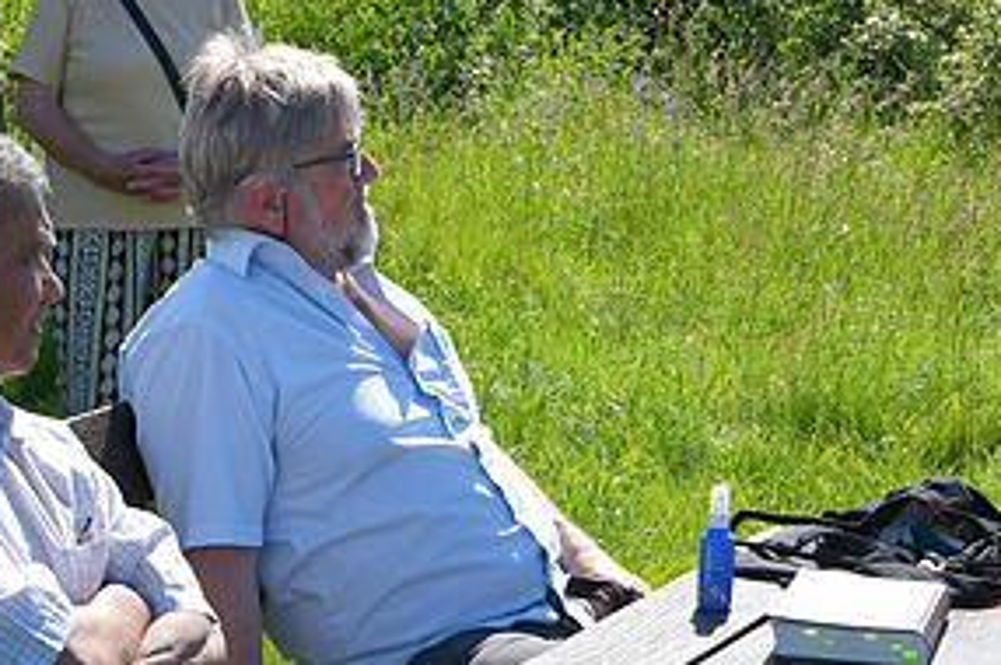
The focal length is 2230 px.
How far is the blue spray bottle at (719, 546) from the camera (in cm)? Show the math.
Edge pixels: (722, 482), (713, 625)
Real span ≈ 21.2 cm
Span in the image = √((722 - 713)² + (625 - 482)²) = 143 px
Depth = focal length × real span / span in the image = 2230 × 21.2 / 143 = 330.6 cm
